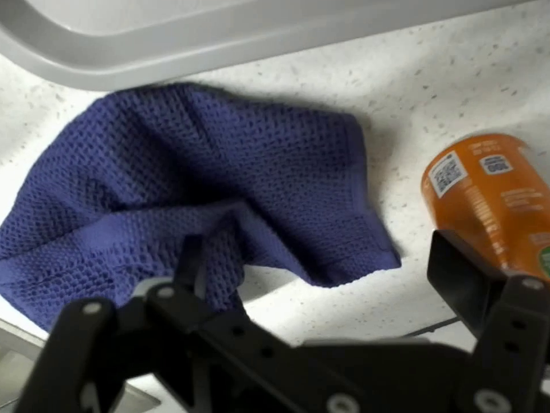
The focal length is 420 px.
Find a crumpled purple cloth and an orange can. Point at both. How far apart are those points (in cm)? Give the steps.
Crumpled purple cloth: at (189, 184), depth: about 23.1 cm
Orange can: at (516, 212), depth: about 16.9 cm
Offset in the image plane: about 14.1 cm
Depth offset = 23.1 - 16.9 = 6.2 cm
Total distance = sqrt(offset in the image plane^2 + depth offset^2) = sqrt(14.1^2 + 6.2^2) = 15.4 cm
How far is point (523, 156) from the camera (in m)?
0.197
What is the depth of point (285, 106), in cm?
19.9
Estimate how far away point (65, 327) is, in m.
0.098
